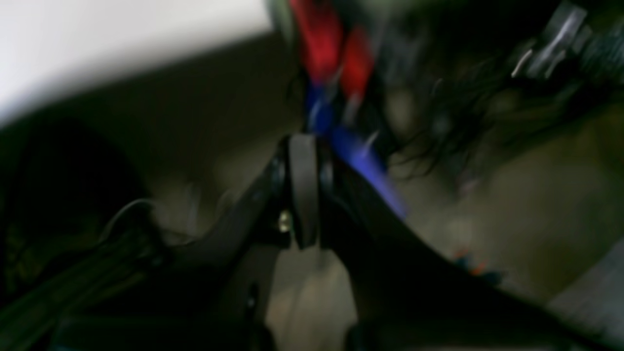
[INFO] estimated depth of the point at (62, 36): 122 millimetres
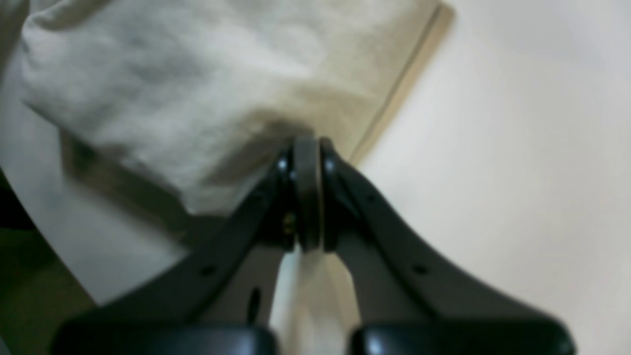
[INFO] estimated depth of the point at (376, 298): 70 millimetres
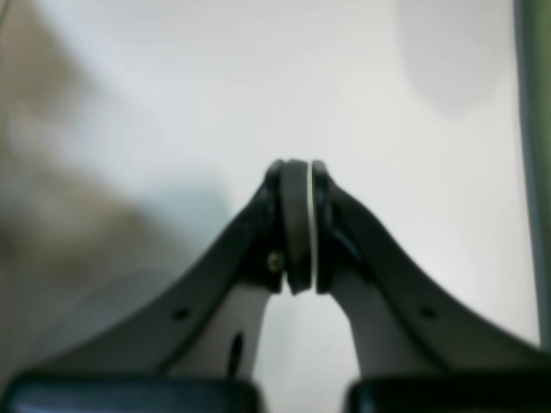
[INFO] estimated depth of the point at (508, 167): 189 millimetres
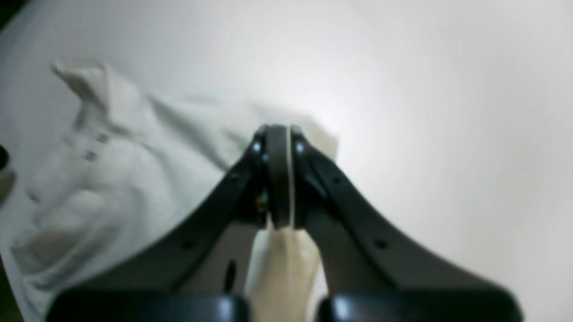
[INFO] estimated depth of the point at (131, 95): 220 millimetres
